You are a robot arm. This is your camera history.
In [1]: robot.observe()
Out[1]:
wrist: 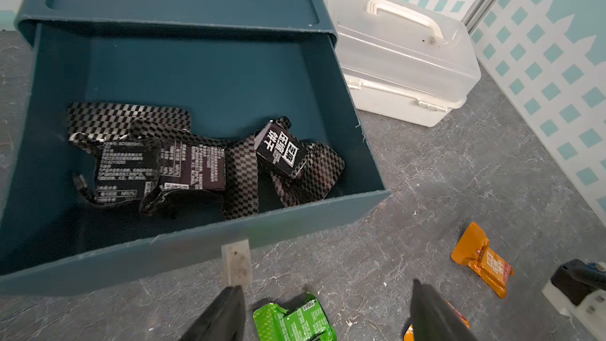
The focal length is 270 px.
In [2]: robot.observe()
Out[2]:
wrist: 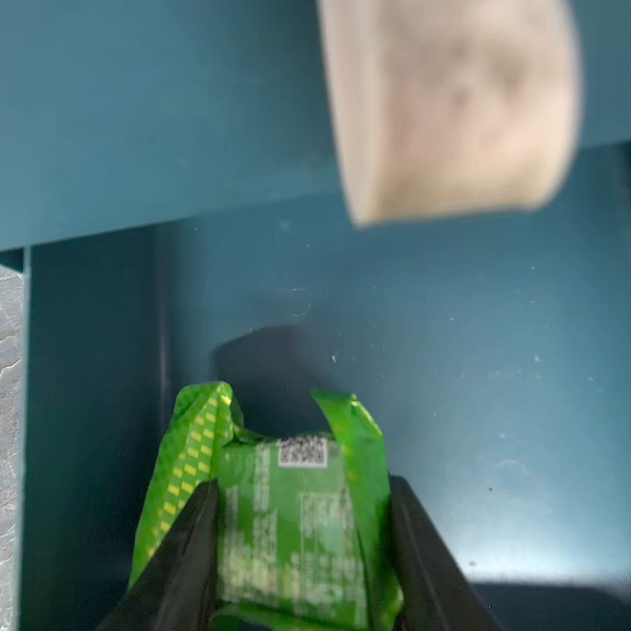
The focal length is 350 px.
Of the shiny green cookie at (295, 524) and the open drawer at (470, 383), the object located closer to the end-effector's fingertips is the shiny green cookie.
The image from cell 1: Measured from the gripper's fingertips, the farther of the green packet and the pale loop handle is the pale loop handle.
